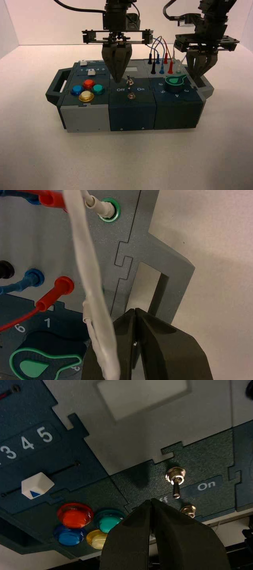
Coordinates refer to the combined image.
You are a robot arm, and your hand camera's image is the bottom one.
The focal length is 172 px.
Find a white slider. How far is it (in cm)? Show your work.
Location: (37, 485)
Edges: (32, 475), (40, 495)
Apparent size = √((40 − 32)² + (495 − 475)²) = 22 px
Real size ≈ 1.6 cm
Depth = focal length × real size ÷ apparent size = 172 × 1.6 ÷ 22 = 12.5 cm
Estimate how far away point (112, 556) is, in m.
0.069
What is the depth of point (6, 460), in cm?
11.9
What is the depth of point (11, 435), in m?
0.109
